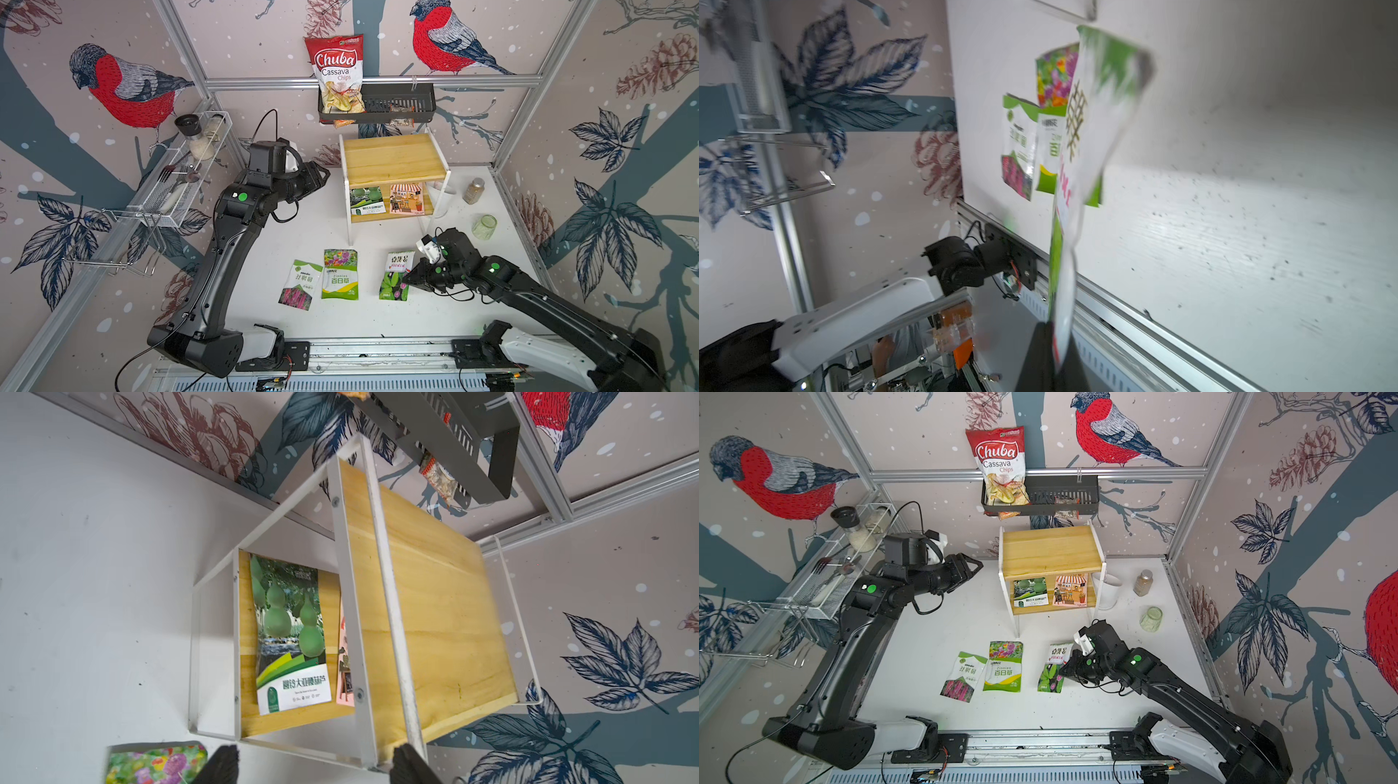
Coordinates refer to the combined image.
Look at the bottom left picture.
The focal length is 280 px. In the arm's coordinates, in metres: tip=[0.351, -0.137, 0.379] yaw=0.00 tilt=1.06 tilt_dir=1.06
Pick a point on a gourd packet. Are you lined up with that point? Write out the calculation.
Gourd packet: pixel (288, 634)
Where the gripper would land if it went straight down: (123, 731)
Gap right in the picture ≈ 0.129 m
Gap up in the picture ≈ 0.106 m
Picture right, in the arm's axes = (cos(yaw), sin(yaw)) = (cos(0.00), sin(0.00)) = (1.000, 0.000)
Picture up, in the arm's axes = (-sin(yaw), cos(yaw)) = (0.000, 1.000)
Move = gap right · picture right + gap up · picture up = 0.129 · (1.000, 0.000) + 0.106 · (0.000, 1.000) = (0.129, 0.106) m
Target = tip + move = (0.351, -0.137) + (0.129, 0.106) = (0.480, -0.031) m
Length of the move = √(0.129² + 0.106²) = 0.167 m
Lined up (within 0.02 m)? 0.167 ≥ 0.02, so no
